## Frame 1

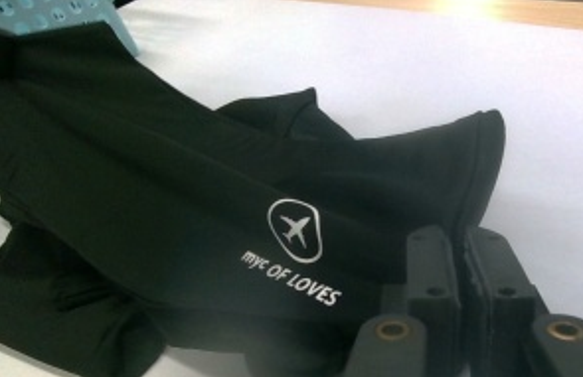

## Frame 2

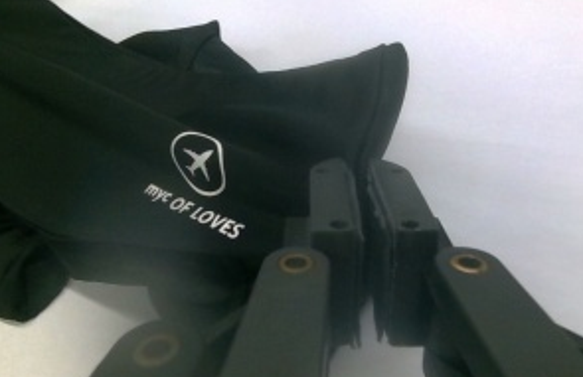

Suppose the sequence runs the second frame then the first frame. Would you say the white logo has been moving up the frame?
No.
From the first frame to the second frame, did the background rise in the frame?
Yes.
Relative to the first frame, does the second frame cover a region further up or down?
Down.
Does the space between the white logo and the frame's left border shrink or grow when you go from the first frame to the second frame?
Shrink.
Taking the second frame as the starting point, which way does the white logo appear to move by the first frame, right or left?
Right.
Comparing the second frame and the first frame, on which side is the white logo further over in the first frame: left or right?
Right.
